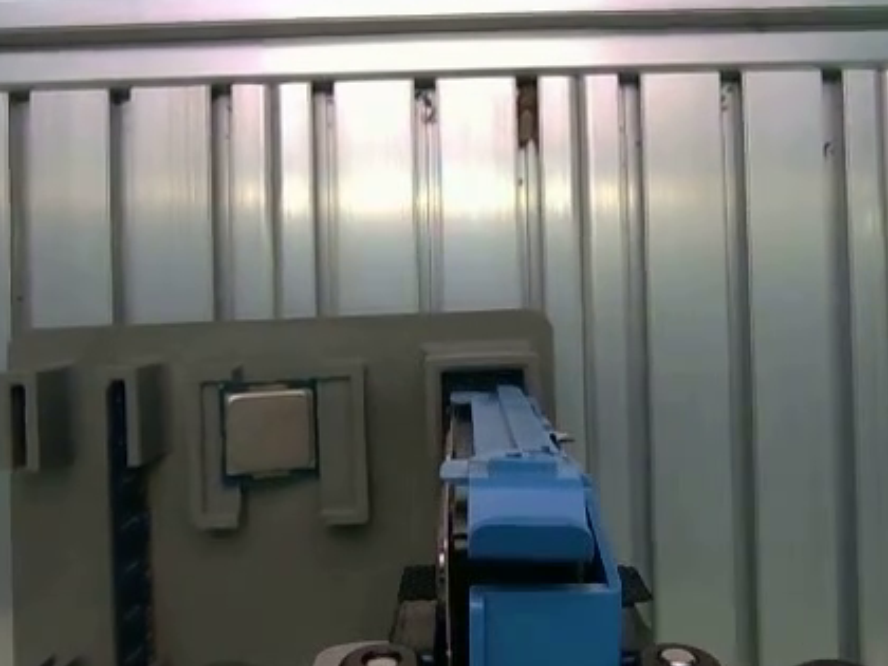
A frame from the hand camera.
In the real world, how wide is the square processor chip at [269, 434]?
0.032 m.
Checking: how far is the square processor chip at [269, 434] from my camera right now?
0.308 m.
